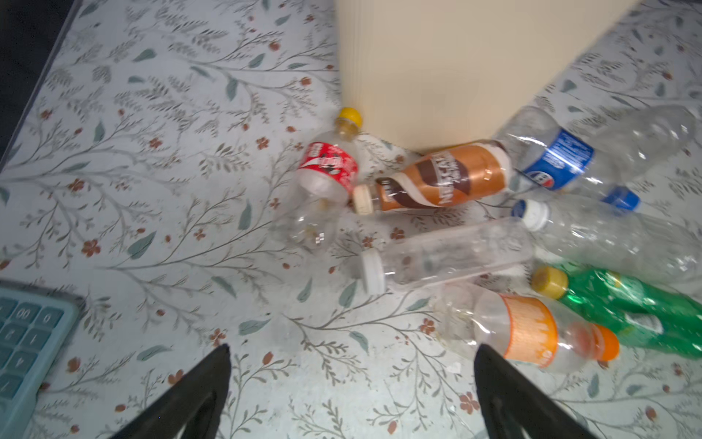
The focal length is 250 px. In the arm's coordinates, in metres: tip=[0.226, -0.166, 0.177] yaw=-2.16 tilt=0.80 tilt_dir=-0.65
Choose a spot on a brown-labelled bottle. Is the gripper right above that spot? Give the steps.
Brown-labelled bottle: at (448, 176)
Where the gripper would land: (339, 331)
Error right in the picture ≈ 0.107 m
Error up in the picture ≈ 0.137 m
Picture right, in the arm's axes = (cos(yaw), sin(yaw)) = (cos(-2.16), sin(-2.16)) = (-0.556, -0.831)
Picture up, in the arm's axes = (-sin(yaw), cos(yaw)) = (0.831, -0.556)
Move = error right × picture right + error up × picture up = 0.107 × (-0.556, -0.831) + 0.137 × (0.831, -0.556) = (0.054, -0.165) m
Target = tip + move = (0.226, -0.166) + (0.054, -0.165) = (0.280, -0.331) m
Length of the move = √(0.054² + (-0.165)²) = 0.174 m
Lined up (within 0.02 m)? 0.174 ≥ 0.02, so no
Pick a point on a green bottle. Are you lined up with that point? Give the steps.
Green bottle: at (638, 308)
Where the gripper would land: (339, 331)
Error right in the picture ≈ 0.299 m
Error up in the picture ≈ 0.018 m
Picture right, in the arm's axes = (cos(yaw), sin(yaw)) = (cos(-2.16), sin(-2.16)) = (-0.556, -0.831)
Picture up, in the arm's axes = (-sin(yaw), cos(yaw)) = (0.831, -0.556)
Move = error right × picture right + error up × picture up = 0.299 × (-0.556, -0.831) + 0.018 × (0.831, -0.556) = (-0.151, -0.258) m
Target = tip + move = (0.226, -0.166) + (-0.151, -0.258) = (0.075, -0.424) m
Length of the move = √((-0.151)² + (-0.258)²) = 0.299 m
Lined up (within 0.02 m)? 0.299 ≥ 0.02, so no
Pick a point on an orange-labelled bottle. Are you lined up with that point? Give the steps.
Orange-labelled bottle: at (527, 330)
Where the gripper would land: (339, 331)
Error right in the picture ≈ 0.156 m
Error up in the picture ≈ 0.002 m
Picture right, in the arm's axes = (cos(yaw), sin(yaw)) = (cos(-2.16), sin(-2.16)) = (-0.556, -0.831)
Picture up, in the arm's axes = (-sin(yaw), cos(yaw)) = (0.831, -0.556)
Move = error right × picture right + error up × picture up = 0.156 × (-0.556, -0.831) + 0.002 × (0.831, -0.556) = (-0.085, -0.131) m
Target = tip + move = (0.226, -0.166) + (-0.085, -0.131) = (0.141, -0.297) m
Length of the move = √((-0.085)² + (-0.131)²) = 0.156 m
Lined up (within 0.02 m)? 0.156 ≥ 0.02, so no
